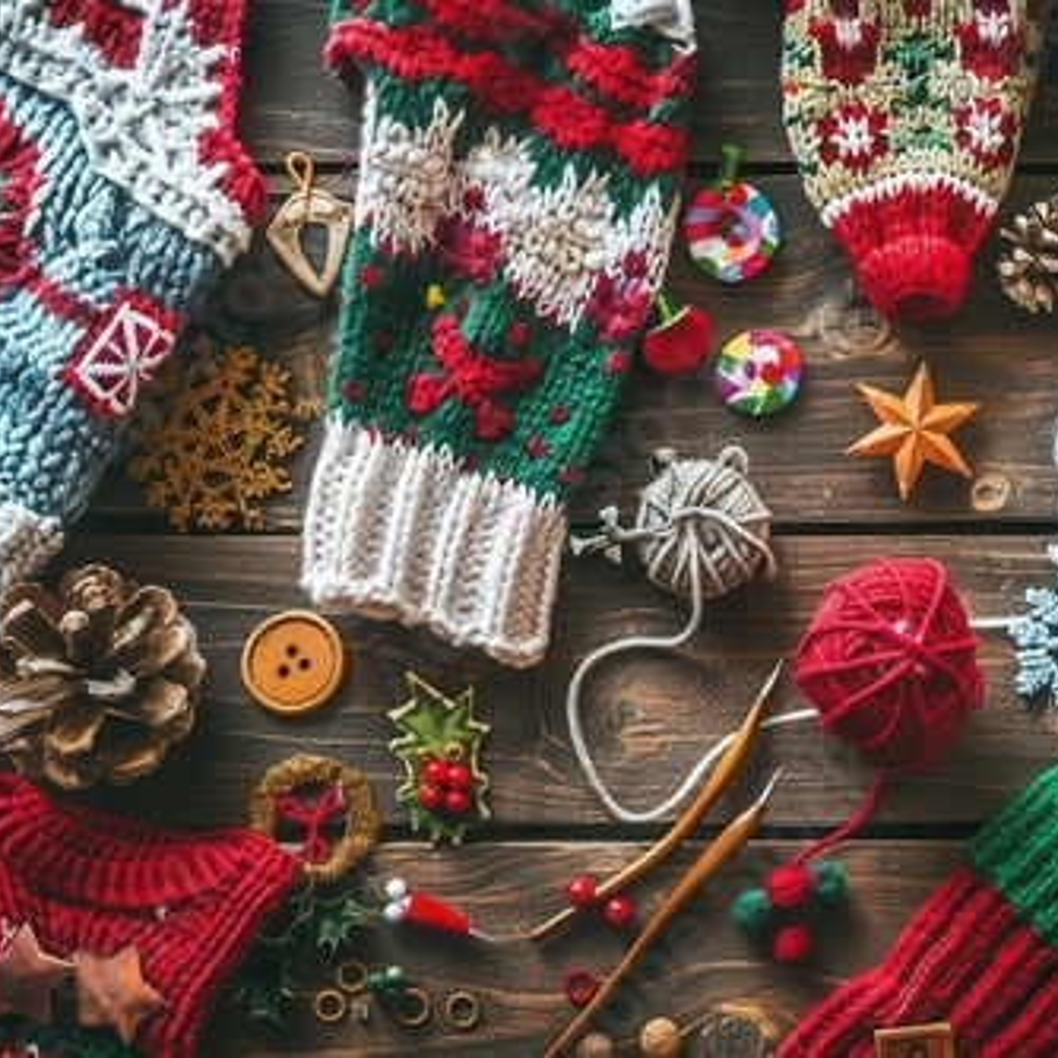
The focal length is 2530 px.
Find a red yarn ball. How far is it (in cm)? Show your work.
Position in the image: (891, 663)
Endpoints: (885, 559), (901, 771)
Span in pixels = √((901 − 885)² + (771 − 559)²) = 213 px
True span ≈ 6.1 cm
Depth = focal length × true span ÷ span in pixels = 2530 × 6.1 ÷ 213 = 72.5 cm
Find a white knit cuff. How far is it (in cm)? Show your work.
Position in the image: (432, 546)
Endpoints: (312, 486), (549, 603)
Span in pixels = √((549 − 312)² + (603 − 486)²) = 264 px
True span ≈ 8.0 cm
Depth = focal length × true span ÷ span in pixels = 2530 × 8.0 ÷ 264 = 76.7 cm
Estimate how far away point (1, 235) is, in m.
0.762
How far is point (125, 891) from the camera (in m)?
0.756
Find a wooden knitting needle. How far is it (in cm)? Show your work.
Position in the image: (688, 812)
Endpoints: (543, 939), (780, 660)
Span in pixels = √((780 − 543)² + (939 − 660)²) = 366 px
True span ≈ 11.1 cm
Depth = focal length × true span ÷ span in pixels = 2530 × 11.1 ÷ 366 = 76.7 cm
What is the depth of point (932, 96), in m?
0.781
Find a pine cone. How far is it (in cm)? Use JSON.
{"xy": [87, 679], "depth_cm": 73.4}
